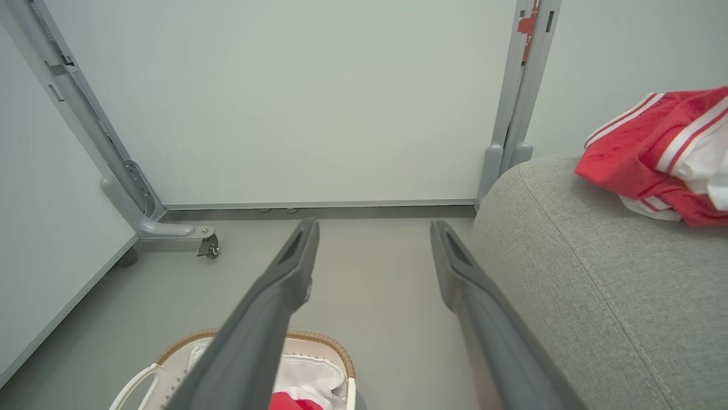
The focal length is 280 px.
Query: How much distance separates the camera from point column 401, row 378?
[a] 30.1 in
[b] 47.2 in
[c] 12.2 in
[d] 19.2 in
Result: [d] 19.2 in
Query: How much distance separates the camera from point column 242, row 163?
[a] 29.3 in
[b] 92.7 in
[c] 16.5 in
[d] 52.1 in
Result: [a] 29.3 in
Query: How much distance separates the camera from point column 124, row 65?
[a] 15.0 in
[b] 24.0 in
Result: [b] 24.0 in
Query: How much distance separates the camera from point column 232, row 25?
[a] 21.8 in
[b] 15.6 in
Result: [a] 21.8 in
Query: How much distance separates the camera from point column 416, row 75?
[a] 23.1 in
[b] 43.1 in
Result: [a] 23.1 in
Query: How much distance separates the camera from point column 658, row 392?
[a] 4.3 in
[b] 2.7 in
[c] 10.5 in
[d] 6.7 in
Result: [d] 6.7 in
